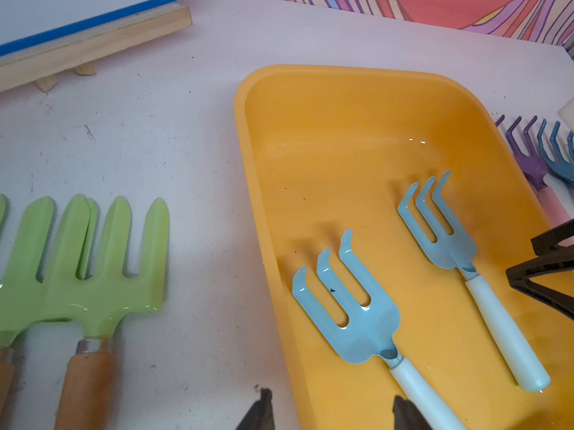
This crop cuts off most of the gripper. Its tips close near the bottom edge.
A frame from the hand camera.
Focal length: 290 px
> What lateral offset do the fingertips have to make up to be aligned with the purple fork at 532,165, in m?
0.278 m to the right
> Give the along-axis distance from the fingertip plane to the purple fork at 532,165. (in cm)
Approx. 34.3 cm
